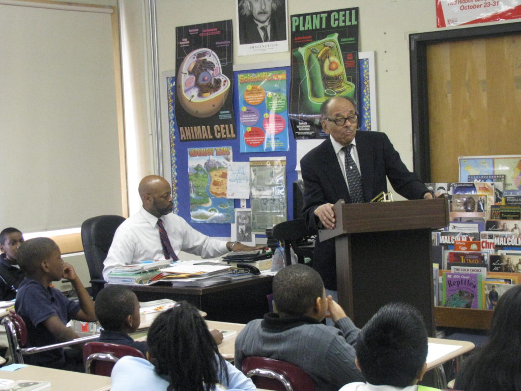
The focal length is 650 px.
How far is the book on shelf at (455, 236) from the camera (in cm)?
413.7
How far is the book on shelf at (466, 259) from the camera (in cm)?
408.2
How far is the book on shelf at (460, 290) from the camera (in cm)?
404.7
